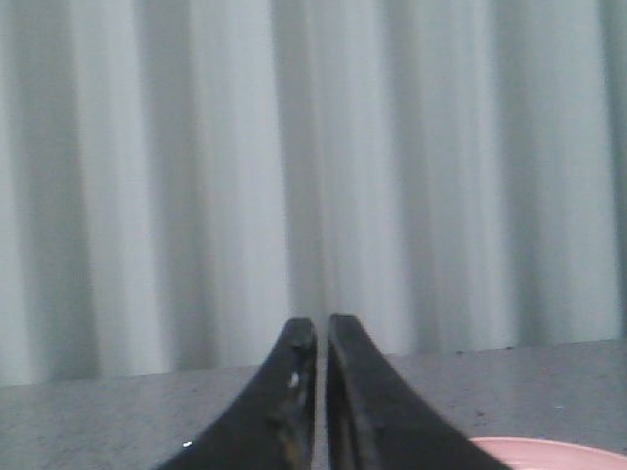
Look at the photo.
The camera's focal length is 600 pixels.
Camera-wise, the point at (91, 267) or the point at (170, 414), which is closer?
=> point at (170, 414)
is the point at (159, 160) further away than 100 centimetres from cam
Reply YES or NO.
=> NO
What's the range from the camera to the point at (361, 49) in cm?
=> 69.3
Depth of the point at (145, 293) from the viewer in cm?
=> 69.3
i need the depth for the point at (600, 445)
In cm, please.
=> 45.9
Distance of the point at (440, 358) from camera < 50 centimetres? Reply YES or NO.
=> NO
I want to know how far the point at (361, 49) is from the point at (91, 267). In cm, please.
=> 40.3
